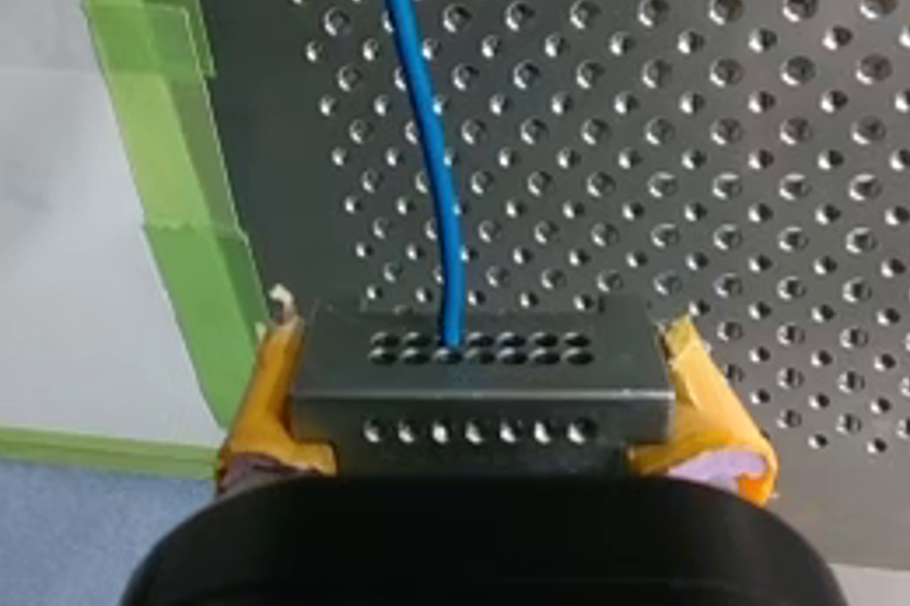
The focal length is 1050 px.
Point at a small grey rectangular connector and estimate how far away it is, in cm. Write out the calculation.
Position in the image: (537, 401)
Edges: (291, 392), (669, 383)
Size in the image = √((669 − 291)² + (392 − 383)²) = 378 px
Physical size ≈ 4.1 cm
Depth = focal length × physical size ÷ size in the image = 1050 × 4.1 ÷ 378 = 11.4 cm
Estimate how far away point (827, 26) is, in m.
0.298
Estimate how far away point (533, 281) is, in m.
0.377
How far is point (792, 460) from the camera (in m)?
0.396
